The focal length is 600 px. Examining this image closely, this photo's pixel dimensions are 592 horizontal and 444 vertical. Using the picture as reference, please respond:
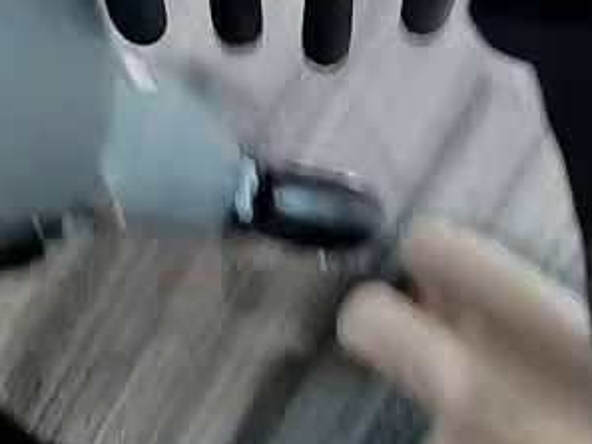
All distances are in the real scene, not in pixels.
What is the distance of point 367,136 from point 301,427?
0.30m

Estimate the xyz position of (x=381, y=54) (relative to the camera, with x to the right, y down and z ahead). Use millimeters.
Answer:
(80, -155, 559)

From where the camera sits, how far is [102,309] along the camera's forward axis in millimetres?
601

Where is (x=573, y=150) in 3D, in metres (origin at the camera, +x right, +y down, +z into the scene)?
(0.037, -0.010, 0.080)

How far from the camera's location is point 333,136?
558 mm

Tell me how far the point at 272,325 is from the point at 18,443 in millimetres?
264

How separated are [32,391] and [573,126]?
2.107 feet

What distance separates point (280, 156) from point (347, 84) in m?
0.09

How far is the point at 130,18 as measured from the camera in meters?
0.17

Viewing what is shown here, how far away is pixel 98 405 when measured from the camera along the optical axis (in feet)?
2.00

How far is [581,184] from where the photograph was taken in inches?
3.37

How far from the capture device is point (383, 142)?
55.9 cm

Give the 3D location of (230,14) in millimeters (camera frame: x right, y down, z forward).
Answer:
(-20, -63, 185)

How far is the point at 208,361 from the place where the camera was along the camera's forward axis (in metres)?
0.61

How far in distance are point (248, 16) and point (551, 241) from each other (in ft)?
1.54

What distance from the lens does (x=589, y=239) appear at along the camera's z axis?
95mm

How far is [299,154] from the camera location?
1.838ft
